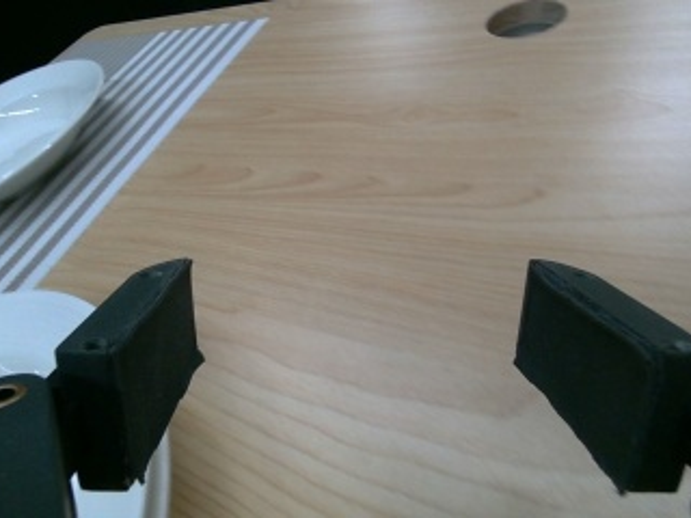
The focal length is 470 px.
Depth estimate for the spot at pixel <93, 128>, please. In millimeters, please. Around 399 millimeters.
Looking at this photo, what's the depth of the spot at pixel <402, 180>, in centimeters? The depth is 25.1 centimeters.
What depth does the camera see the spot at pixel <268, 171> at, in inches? Approximately 11.3 inches.
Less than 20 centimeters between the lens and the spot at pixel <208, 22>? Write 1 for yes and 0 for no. 0
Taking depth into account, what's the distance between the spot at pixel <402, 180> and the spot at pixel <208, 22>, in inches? Straight line: 14.1 inches.
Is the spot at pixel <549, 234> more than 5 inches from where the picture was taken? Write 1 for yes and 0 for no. 1
